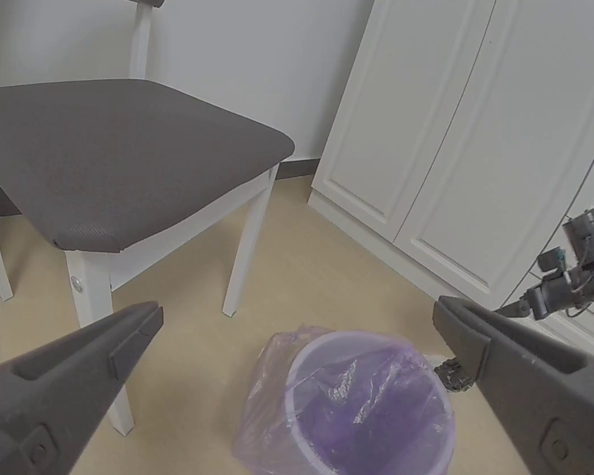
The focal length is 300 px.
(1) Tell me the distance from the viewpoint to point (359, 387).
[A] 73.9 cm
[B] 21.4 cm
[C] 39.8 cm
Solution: C
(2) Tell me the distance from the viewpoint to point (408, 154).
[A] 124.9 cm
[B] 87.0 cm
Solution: B
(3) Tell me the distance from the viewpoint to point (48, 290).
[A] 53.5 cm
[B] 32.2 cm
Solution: A
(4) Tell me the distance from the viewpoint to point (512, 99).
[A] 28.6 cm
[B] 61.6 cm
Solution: B
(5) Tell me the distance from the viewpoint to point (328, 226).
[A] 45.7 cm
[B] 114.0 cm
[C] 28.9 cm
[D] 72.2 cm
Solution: B
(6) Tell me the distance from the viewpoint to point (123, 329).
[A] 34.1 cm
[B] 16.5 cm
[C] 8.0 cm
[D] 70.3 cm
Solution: C
